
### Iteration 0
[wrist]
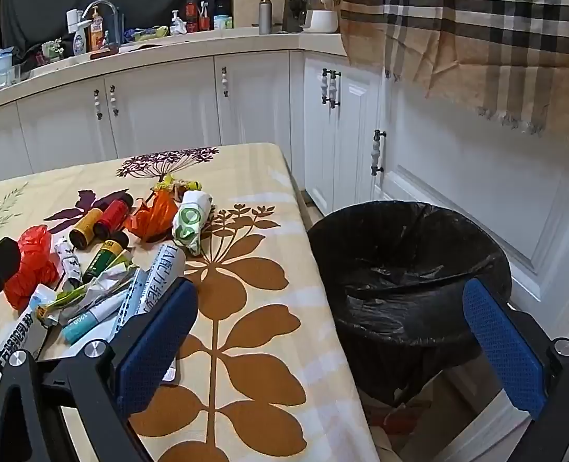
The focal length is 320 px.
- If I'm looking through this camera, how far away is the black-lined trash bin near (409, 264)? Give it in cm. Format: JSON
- {"estimate_cm": 49.5}

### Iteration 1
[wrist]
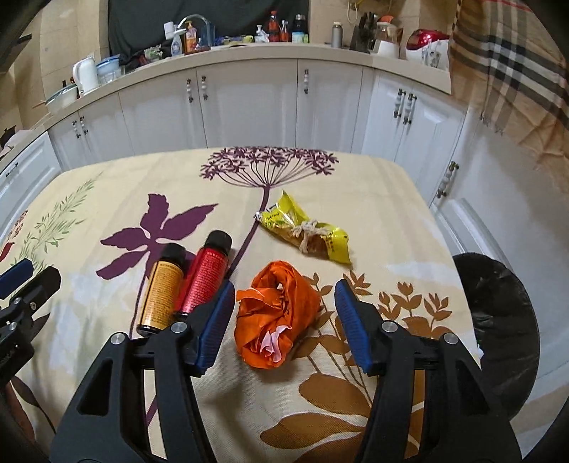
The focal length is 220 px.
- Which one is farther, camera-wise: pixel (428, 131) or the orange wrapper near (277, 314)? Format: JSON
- {"estimate": "pixel (428, 131)"}
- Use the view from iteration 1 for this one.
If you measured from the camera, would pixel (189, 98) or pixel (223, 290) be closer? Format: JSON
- {"estimate": "pixel (223, 290)"}
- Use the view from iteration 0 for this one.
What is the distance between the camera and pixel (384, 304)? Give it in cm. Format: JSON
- {"estimate_cm": 43.8}
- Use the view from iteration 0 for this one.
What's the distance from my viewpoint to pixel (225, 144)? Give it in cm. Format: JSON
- {"estimate_cm": 124.6}
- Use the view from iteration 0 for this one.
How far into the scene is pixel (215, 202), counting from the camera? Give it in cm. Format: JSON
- {"estimate_cm": 36.1}
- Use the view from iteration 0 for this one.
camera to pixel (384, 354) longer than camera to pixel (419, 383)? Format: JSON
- {"estimate": false}
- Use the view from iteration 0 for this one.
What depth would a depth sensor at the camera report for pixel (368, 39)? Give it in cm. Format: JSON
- {"estimate_cm": 56.8}
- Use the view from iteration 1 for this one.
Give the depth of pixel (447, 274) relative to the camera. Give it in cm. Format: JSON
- {"estimate_cm": 14.2}
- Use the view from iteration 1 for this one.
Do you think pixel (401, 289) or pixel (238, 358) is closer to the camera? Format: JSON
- {"estimate": "pixel (238, 358)"}
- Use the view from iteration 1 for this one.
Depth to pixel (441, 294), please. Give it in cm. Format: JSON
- {"estimate_cm": 13.1}
